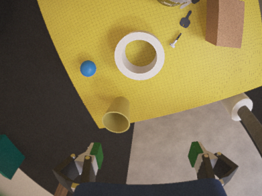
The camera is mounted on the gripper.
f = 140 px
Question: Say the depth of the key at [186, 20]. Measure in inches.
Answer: That's 10.9 inches.

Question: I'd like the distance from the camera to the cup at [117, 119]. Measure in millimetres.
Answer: 401 millimetres from the camera.

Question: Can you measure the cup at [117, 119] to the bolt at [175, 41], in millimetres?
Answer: Approximately 256 millimetres.

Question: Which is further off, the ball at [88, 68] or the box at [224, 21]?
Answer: The ball lies farther out.

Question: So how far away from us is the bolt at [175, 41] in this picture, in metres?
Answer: Its depth is about 0.301 metres.

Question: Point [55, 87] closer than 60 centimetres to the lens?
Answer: No.

